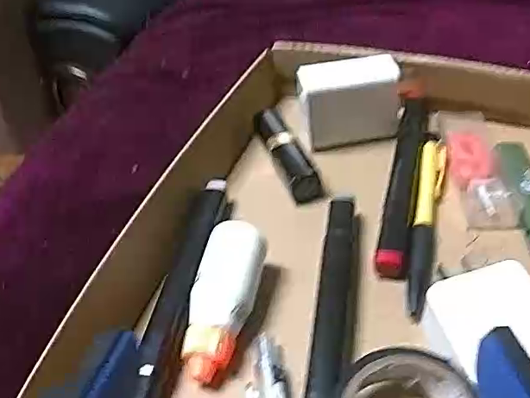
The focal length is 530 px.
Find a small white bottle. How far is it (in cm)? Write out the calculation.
Location: (235, 254)
Edge pixels: (190, 292), (250, 311)
Size in the image = √((250 − 190)² + (311 − 292)²) = 63 px
Physical size ≈ 2.6 cm
Distance from the camera = focal length × physical size ÷ size in the image = 530 × 2.6 ÷ 63 = 21.9 cm
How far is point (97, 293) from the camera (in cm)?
21.0
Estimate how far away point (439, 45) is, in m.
0.41
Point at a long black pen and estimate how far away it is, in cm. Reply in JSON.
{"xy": [162, 331], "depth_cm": 21.3}
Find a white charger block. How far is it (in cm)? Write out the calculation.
Location: (350, 97)
Edge pixels: (302, 109), (398, 92)
Size in the image = √((398 − 302)² + (109 − 92)²) = 97 px
Physical size ≈ 5.5 cm
Distance from the camera = focal length × physical size ÷ size in the image = 530 × 5.5 ÷ 97 = 30.1 cm
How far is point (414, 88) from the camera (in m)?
0.33
